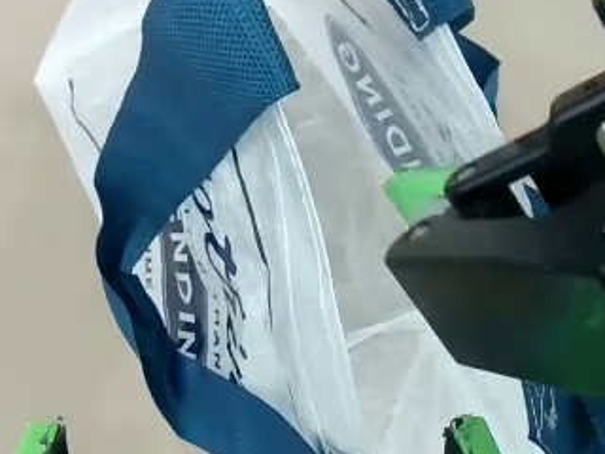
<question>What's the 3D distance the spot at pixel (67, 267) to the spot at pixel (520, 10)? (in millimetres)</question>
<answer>363</answer>
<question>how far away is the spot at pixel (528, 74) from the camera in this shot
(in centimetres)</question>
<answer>47.7</answer>
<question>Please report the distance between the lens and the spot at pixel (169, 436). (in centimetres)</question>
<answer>42.0</answer>
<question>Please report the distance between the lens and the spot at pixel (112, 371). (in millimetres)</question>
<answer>408</answer>
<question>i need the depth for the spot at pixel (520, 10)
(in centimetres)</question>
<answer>47.3</answer>
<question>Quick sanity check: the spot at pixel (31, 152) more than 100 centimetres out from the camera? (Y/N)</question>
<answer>N</answer>
